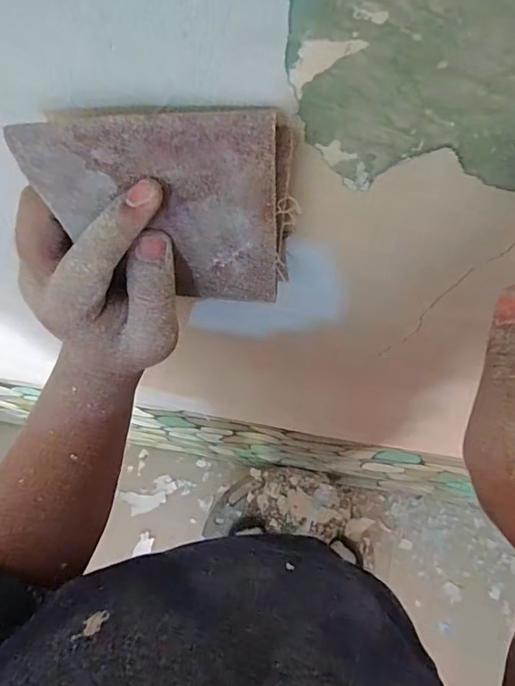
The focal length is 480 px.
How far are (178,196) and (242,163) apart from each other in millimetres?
37

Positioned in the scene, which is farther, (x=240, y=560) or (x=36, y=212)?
(x=240, y=560)

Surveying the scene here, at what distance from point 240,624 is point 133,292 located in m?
0.205

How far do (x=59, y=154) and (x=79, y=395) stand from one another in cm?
16.9

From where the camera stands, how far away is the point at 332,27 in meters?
0.138

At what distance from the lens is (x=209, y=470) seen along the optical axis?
182.2cm

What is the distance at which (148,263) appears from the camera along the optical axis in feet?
0.748

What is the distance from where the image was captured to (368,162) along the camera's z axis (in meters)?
0.187

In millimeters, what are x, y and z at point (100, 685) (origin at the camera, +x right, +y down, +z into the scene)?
(-70, 151, 214)

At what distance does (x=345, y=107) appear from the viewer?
0.165 meters

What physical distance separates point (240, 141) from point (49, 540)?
1.005ft

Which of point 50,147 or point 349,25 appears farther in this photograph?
point 50,147

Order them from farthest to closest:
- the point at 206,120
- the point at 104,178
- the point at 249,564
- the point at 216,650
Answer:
the point at 249,564, the point at 216,650, the point at 104,178, the point at 206,120

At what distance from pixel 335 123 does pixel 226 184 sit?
0.157 feet

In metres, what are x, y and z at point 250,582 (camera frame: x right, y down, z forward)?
(-0.006, 0.179, 0.364)

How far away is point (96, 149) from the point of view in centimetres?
17.6

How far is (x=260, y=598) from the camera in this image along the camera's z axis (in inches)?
13.11

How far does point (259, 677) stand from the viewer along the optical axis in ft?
0.773

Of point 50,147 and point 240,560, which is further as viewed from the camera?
point 240,560

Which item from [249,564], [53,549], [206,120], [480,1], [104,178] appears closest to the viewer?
[480,1]

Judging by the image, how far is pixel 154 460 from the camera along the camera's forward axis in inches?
71.36

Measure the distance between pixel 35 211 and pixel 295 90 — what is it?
4.95 inches

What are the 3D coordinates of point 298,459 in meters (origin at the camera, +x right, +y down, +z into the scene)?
(0.114, 0.329, 1.374)
